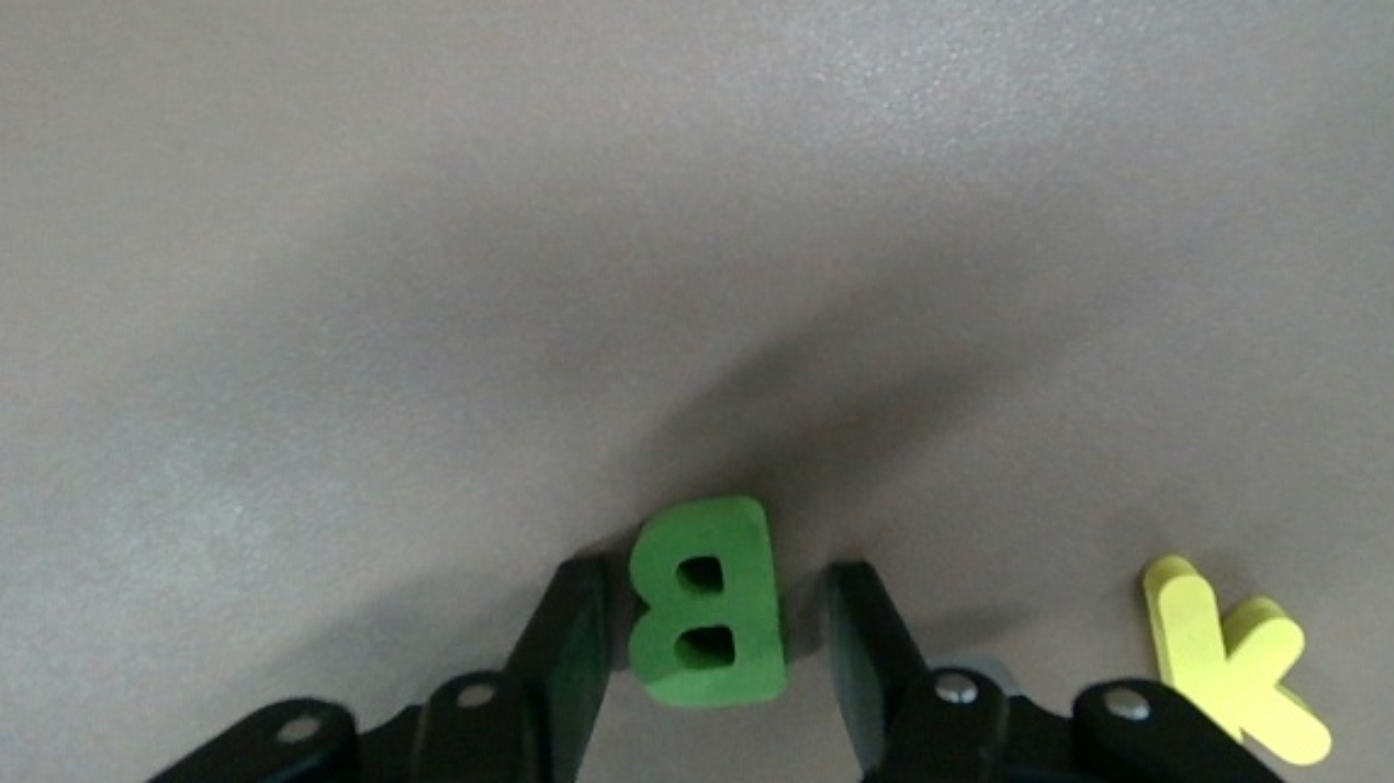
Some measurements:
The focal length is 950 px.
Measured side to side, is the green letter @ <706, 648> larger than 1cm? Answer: Yep.
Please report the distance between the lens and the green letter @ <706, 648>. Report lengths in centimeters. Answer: 15.2cm.
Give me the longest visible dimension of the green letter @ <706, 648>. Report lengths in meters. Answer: 0.032m.
